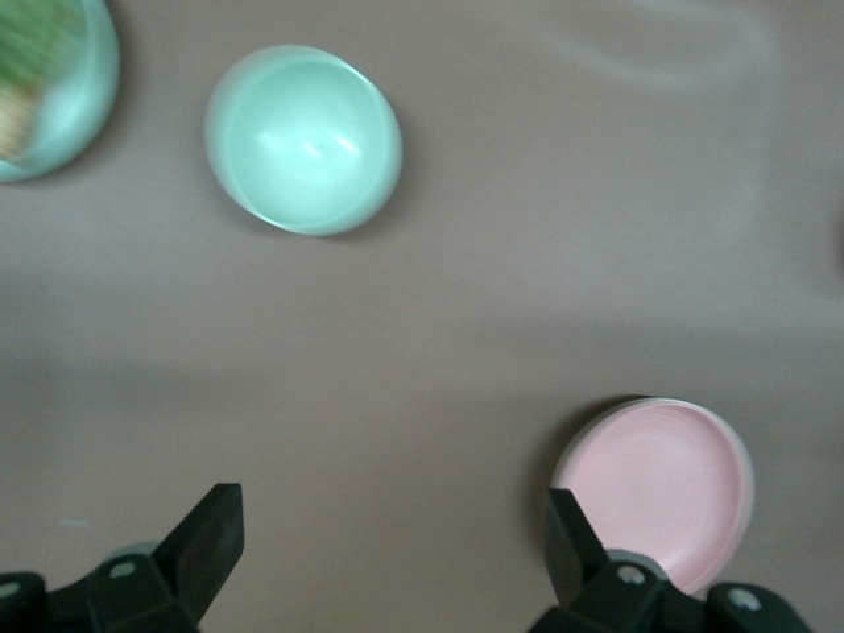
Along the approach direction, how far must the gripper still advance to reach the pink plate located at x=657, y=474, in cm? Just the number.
31.9

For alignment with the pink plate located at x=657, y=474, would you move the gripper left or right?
right

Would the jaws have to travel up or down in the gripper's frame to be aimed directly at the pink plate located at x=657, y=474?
down

